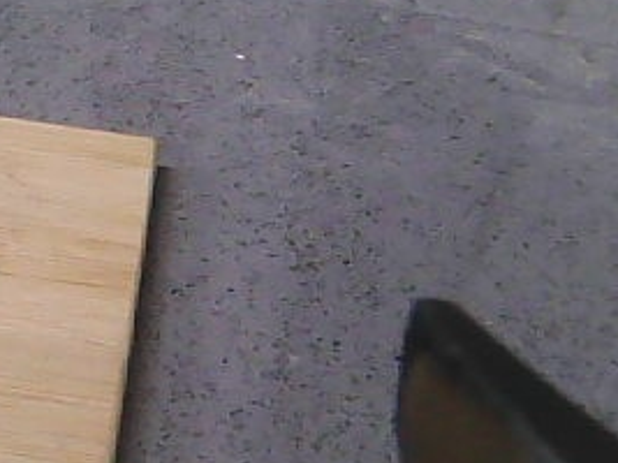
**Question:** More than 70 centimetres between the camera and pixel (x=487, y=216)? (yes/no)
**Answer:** No

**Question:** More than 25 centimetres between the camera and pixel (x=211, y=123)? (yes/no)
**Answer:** Yes

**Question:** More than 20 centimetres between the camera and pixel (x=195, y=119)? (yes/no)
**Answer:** Yes

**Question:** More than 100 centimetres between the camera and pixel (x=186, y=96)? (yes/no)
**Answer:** No

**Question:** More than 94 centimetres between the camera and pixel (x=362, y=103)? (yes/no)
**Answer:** No

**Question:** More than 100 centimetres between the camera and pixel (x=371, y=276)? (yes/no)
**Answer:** No

